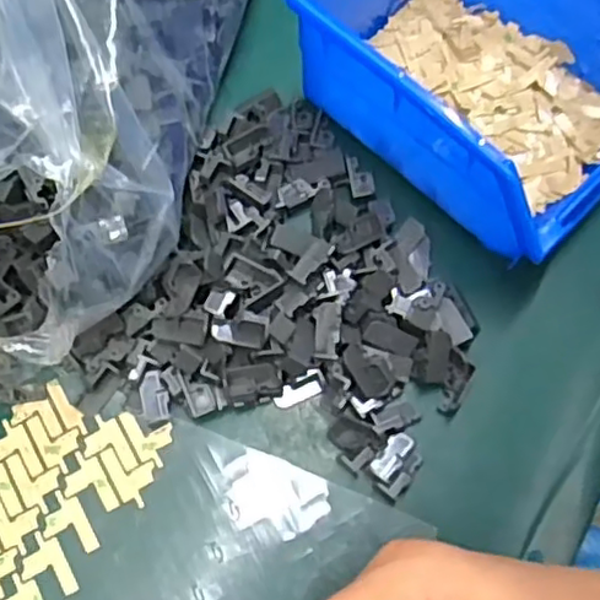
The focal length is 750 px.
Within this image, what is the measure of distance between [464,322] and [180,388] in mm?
116

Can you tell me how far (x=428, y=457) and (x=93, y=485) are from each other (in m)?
0.132

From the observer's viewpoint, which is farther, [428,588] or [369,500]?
[369,500]

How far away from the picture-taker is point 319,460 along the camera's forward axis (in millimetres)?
295

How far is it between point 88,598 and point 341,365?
13.0 cm

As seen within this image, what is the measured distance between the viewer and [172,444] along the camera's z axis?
297mm

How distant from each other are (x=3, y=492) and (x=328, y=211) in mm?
174

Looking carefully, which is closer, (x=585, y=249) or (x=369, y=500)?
(x=369, y=500)

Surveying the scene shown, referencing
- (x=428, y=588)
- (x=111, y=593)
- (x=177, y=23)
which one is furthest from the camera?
(x=177, y=23)

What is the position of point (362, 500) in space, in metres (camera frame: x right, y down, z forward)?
(0.024, 0.077, 0.290)

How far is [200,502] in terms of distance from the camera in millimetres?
289

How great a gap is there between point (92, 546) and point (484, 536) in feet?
0.489

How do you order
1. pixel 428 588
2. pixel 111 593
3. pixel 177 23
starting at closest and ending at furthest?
pixel 428 588 < pixel 111 593 < pixel 177 23

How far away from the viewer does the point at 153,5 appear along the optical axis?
0.301 metres

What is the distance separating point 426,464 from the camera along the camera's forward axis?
29.6 centimetres

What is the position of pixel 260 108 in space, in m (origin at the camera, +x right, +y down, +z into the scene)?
(-0.018, -0.087, 0.344)

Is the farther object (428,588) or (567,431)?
(567,431)

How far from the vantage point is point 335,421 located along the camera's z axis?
0.297 meters

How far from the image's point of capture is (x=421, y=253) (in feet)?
1.031

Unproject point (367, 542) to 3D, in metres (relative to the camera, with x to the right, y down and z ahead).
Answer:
(0.026, 0.093, 0.287)

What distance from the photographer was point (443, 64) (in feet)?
1.136

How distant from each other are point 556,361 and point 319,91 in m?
0.153

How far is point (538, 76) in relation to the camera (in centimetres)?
33.7
